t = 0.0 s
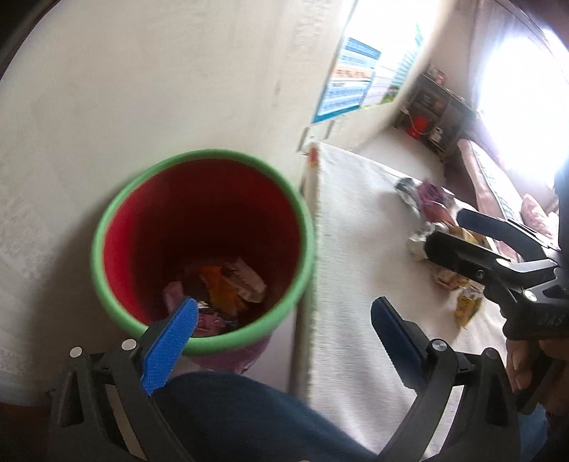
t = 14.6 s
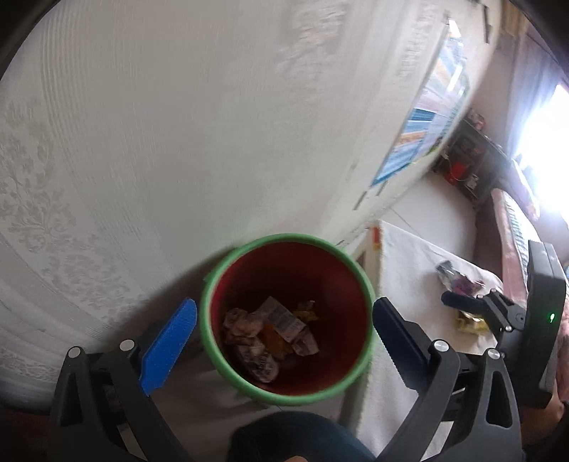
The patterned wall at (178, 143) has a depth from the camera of 14.7 centimetres.
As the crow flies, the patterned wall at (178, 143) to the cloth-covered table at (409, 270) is 43.5 centimetres.
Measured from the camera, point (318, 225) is 54.2 centimetres away.
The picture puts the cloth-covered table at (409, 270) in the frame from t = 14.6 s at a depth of 38.7 centimetres.
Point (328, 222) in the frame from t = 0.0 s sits 27.9 centimetres from the camera.
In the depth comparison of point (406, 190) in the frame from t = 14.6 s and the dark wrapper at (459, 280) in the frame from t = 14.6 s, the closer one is the dark wrapper at (459, 280) in the frame from t = 14.6 s.
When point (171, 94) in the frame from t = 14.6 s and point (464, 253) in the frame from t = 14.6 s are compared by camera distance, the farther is point (464, 253) in the frame from t = 14.6 s.
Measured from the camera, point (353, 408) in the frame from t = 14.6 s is 22.7 centimetres away.
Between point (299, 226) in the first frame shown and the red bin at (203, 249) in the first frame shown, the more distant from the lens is the red bin at (203, 249) in the first frame shown.
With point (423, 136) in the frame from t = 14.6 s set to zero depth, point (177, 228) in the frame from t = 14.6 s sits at -46.9 centimetres.
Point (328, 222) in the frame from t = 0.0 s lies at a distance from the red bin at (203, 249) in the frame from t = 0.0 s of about 23.7 centimetres.
